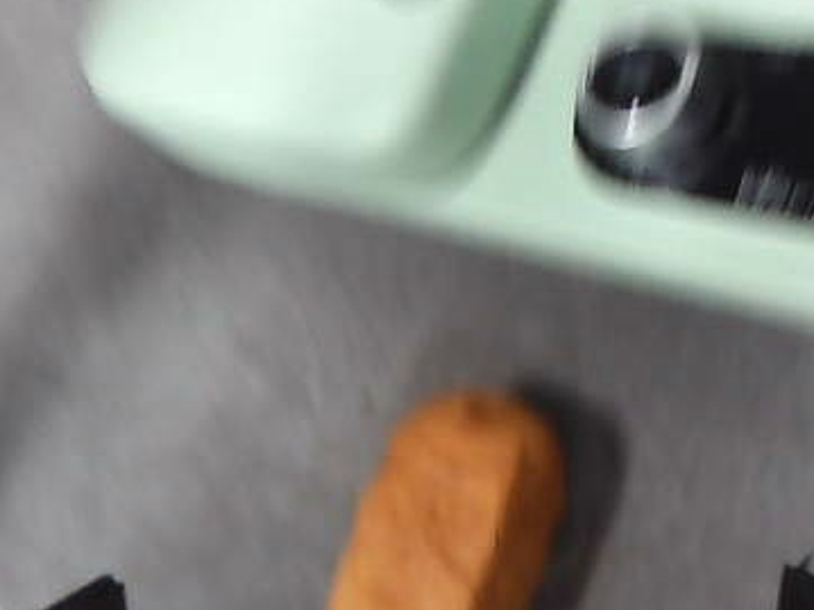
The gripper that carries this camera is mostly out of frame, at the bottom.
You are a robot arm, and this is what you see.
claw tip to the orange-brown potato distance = 16.2 cm
